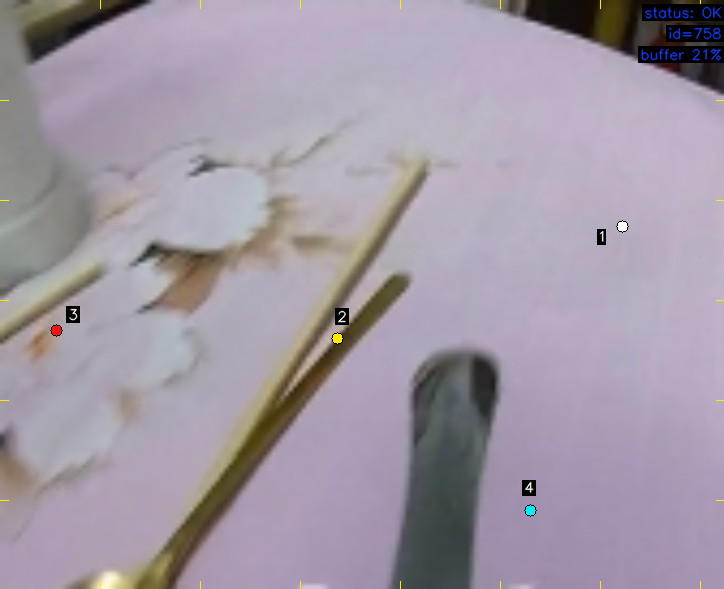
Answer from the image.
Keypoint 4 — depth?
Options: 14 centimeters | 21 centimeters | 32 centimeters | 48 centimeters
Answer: 14 centimeters
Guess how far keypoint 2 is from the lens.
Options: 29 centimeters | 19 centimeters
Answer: 19 centimeters
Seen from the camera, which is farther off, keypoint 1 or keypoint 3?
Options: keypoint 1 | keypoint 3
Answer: keypoint 1
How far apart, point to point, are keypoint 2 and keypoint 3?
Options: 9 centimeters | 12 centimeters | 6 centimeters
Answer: 9 centimeters
